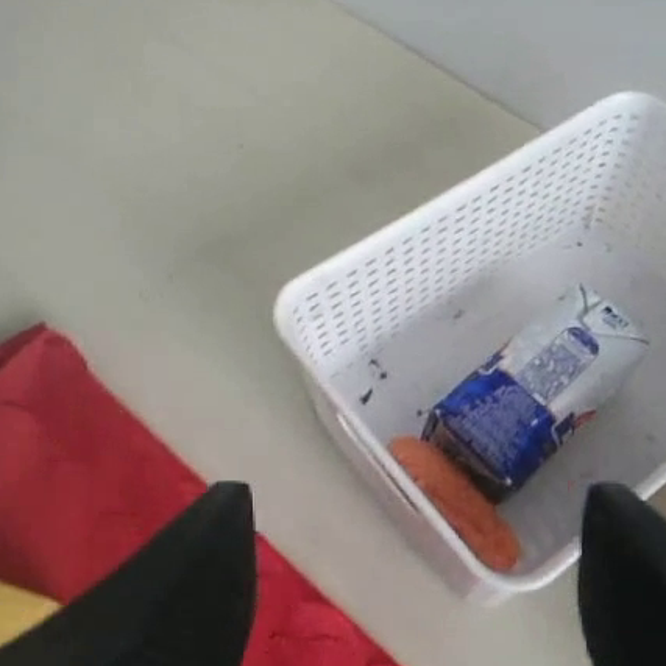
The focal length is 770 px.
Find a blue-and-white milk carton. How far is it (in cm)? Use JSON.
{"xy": [526, 404], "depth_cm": 31.8}
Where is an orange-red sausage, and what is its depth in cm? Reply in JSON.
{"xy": [454, 504], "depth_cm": 32.0}
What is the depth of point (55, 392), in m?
0.352
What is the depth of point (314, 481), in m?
0.351
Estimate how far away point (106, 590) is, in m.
0.084
